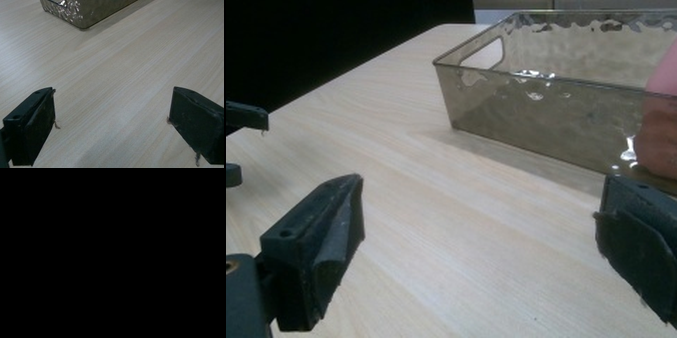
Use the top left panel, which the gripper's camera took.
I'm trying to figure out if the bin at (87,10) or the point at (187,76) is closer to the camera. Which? The nearer one is the point at (187,76).
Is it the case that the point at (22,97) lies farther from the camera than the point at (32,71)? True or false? False
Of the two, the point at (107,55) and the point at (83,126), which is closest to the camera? Should be the point at (83,126).
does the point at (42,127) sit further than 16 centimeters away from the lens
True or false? False
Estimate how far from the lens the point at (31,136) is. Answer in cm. It's 6.7 centimeters away.
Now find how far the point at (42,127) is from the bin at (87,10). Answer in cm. The distance is about 21.5 centimeters.
